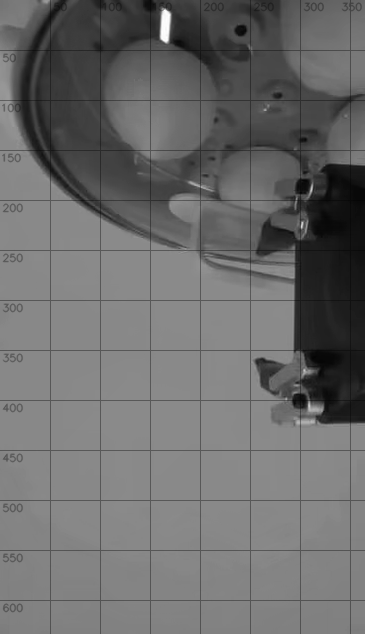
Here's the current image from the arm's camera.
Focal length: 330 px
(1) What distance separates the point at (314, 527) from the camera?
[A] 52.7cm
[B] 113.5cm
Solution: A
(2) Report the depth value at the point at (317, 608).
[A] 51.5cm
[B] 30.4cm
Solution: A
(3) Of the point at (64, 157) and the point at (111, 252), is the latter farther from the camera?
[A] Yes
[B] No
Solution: A
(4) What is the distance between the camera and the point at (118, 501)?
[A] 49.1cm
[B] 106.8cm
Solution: A
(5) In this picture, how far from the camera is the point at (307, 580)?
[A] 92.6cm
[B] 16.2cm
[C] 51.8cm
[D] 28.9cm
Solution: C
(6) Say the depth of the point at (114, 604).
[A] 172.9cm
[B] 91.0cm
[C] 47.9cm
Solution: C
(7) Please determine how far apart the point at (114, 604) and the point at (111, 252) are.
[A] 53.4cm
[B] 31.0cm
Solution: A
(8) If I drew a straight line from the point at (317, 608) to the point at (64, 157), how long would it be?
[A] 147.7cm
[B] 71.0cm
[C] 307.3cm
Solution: B
